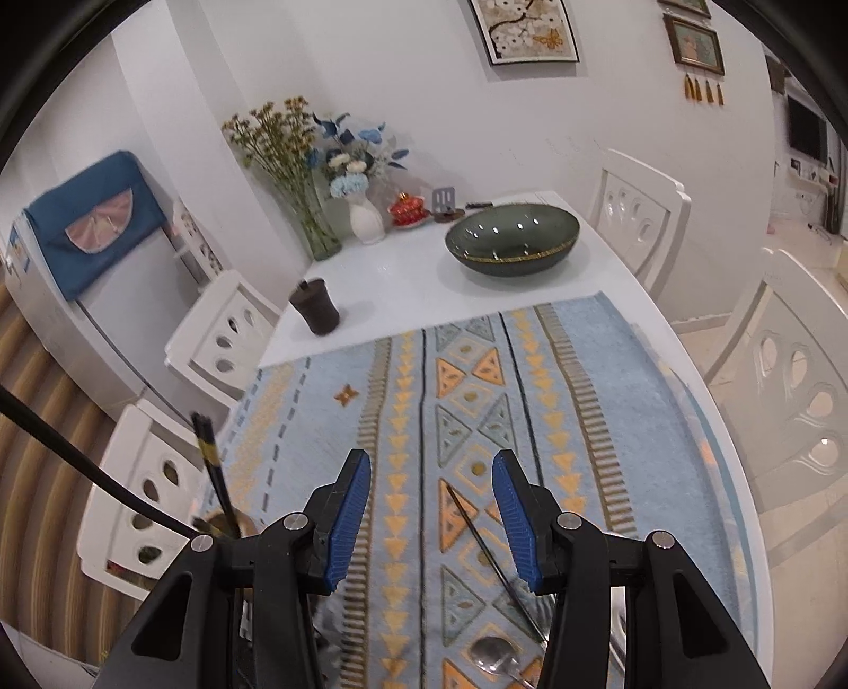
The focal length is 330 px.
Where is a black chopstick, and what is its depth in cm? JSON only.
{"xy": [201, 422], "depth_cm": 20.7}
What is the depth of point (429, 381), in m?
0.467
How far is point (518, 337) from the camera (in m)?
0.474
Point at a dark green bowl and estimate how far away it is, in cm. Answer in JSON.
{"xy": [513, 240], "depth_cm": 63.6}
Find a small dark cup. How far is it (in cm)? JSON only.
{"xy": [310, 297], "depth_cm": 57.4}
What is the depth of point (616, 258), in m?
0.544
